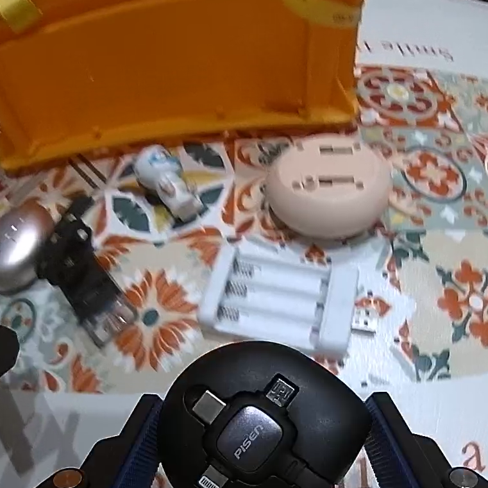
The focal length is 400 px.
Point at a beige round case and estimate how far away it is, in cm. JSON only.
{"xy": [328, 188], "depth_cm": 20.0}
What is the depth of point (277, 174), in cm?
21.1
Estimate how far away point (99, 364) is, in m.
0.20
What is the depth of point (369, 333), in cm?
20.1
